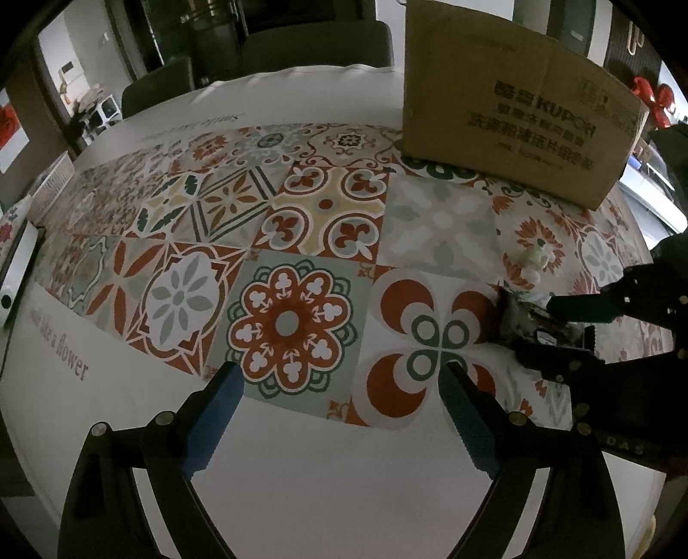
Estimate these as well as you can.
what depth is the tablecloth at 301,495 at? 11.0 centimeters
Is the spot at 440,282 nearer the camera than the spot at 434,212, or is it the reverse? the spot at 440,282
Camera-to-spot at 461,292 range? 15.7 centimeters
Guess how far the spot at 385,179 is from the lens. 20.7 centimeters
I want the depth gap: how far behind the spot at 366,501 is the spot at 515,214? 7.7 centimeters
